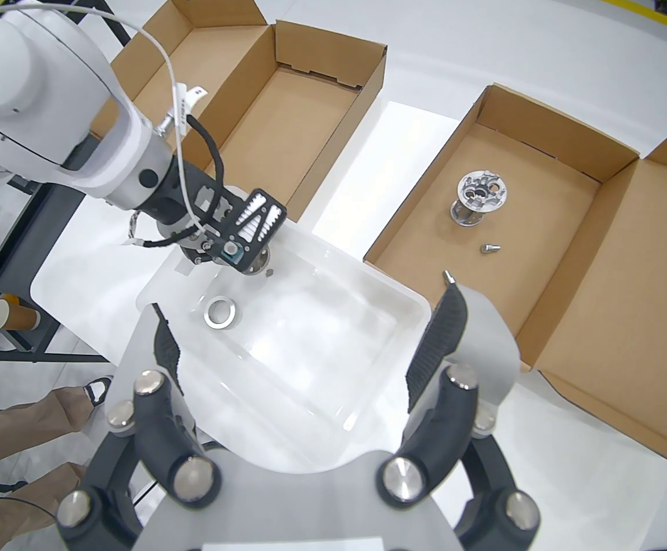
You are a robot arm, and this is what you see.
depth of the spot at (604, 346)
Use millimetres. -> 282 millimetres
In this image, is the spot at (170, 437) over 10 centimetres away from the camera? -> No
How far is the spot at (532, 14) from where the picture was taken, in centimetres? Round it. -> 114 centimetres
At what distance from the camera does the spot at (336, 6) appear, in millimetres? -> 1249 millimetres
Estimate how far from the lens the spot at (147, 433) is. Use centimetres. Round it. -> 6 centimetres
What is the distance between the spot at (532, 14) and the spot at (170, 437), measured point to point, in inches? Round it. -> 72 inches
